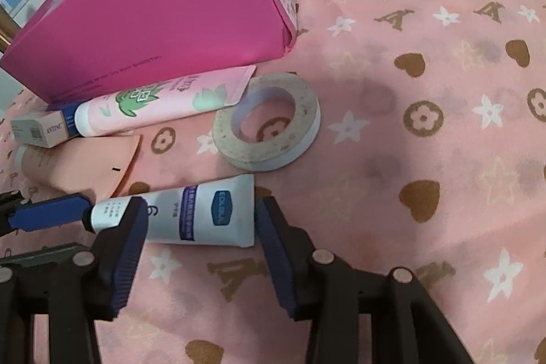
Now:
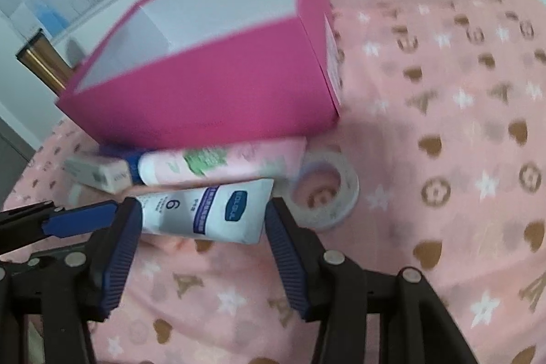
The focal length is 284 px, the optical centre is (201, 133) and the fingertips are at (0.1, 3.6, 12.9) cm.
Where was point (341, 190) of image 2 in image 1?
[295, 118]
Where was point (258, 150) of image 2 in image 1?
[195, 81]
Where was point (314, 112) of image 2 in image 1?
[263, 37]
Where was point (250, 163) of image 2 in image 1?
[184, 95]
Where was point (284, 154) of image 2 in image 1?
[226, 82]
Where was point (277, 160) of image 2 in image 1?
[217, 90]
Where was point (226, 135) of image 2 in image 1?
[164, 71]
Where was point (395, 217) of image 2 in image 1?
[371, 150]
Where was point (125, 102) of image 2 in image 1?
[56, 47]
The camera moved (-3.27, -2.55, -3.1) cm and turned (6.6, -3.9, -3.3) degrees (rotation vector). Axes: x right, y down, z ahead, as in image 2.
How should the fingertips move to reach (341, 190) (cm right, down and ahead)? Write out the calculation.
In image 1: (295, 118)
Lens distortion: too large to triangulate
Estimated depth ≈ 16.1 cm
Right of the camera ≈ 8.9 cm
Down from the camera ≈ 3.6 cm
Offset = (right, down, depth) - fingertips = (8.9, 3.6, 16.1) - (0.1, 3.6, 12.9) = (8.8, 0.0, 3.2) cm
If I closed now, would that point be between the fingertips? no
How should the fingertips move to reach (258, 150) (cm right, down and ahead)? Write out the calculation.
In image 1: (195, 81)
Lens distortion: small
Corrected for the turn = (195, 81) rotated by (-6.6, 3.9, 3.3) degrees = (216, 115)
Shift in x = 216 - 258 = -42 px
Pixels from centre = 216 - 201 = 15 px
Depth = (focal length × move right - pixels from centre × move ahead) / shift = (284 × (-3.27) - 15 × (-3.1)) / (-42) = (-928.68 - (-46.5)) / (-42) = -882.18 / (-42) = 21.0 cm
Right of the camera = (x - centre x) × depth / focal length = (258 - 201) × 21.0 / 284 = 4.2 cm
Down from the camera = (y - centre y) × depth / focal length = (150 - 133) × 21.0 / 284 = 1.3 cm
Offset = (right, down, depth) - fingertips = (4.2, 1.3, 21.0) - (0.1, 3.6, 12.9) = (4.1, -2.3, 8.1) cm
If I closed now, would that point be between the fingertips? no
